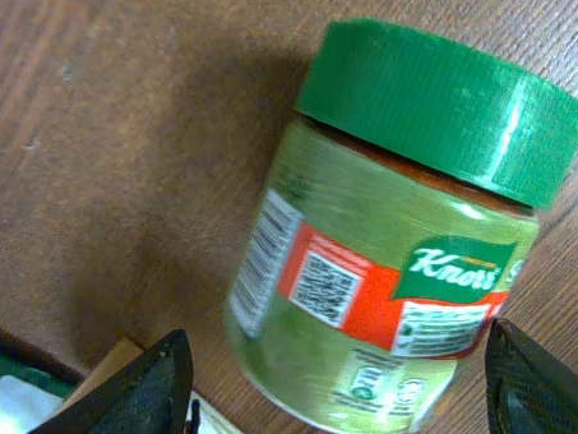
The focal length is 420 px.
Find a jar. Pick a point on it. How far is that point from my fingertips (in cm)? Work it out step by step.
Where the fingertips would meet: at (324, 351), depth ≈ 9.5 cm
Jar: at (431, 142), depth ≈ 7.7 cm
Forward = object depth - fingertip depth = 7.7 - 9.5 = -1.8 cm
Right of the fingertips ≈ 2.0 cm
Down from the fingertips ≈ -4.5 cm
Straight-line distance = √(forward² + right² + down²) = √((-1.8)² + 2.0² + (-4.5)²) = 5.2 cm
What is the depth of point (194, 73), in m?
0.137
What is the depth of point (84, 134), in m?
0.141
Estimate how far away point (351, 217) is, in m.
0.081
